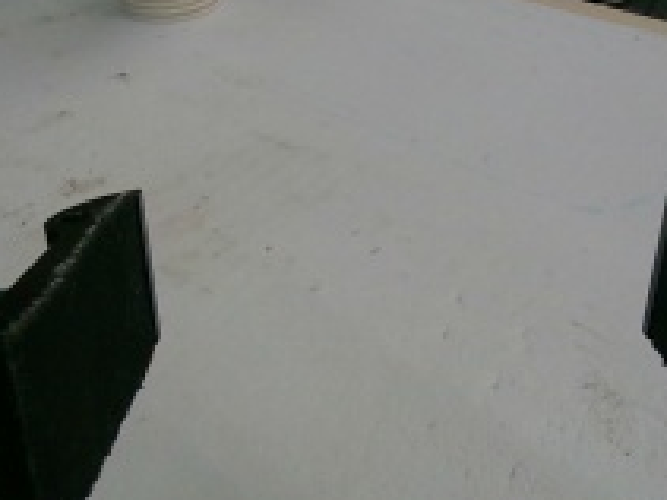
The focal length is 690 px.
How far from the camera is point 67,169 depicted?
34.2 cm

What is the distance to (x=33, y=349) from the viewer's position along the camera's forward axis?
0.075 meters

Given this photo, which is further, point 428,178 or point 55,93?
point 55,93

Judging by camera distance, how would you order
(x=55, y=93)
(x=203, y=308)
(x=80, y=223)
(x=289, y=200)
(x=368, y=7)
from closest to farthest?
(x=80, y=223) < (x=203, y=308) < (x=289, y=200) < (x=55, y=93) < (x=368, y=7)

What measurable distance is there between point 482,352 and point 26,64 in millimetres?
346

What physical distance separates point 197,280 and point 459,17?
29.0 cm

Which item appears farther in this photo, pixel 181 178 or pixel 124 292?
pixel 181 178

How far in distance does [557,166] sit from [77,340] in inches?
11.15

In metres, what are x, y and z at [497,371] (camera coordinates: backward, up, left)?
(-0.234, -0.042, -0.056)

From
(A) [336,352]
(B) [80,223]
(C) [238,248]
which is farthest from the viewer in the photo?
(C) [238,248]

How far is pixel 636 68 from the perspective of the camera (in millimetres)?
400

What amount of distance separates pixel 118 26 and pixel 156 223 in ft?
0.756

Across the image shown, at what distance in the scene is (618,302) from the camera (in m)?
0.257

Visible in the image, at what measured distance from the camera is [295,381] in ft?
0.769

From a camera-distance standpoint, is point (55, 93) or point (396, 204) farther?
point (55, 93)

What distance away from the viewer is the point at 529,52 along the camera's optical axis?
1.377 ft

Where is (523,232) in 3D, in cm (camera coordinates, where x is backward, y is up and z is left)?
(-29.0, 0.7, -8.0)

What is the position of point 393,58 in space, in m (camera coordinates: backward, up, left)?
(-0.419, 0.116, -0.036)

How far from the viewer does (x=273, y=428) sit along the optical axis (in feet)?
0.724

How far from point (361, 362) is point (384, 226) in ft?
0.252

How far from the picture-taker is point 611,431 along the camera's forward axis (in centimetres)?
21.4

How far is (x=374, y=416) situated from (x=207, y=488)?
5.7 centimetres

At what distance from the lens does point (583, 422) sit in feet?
0.712
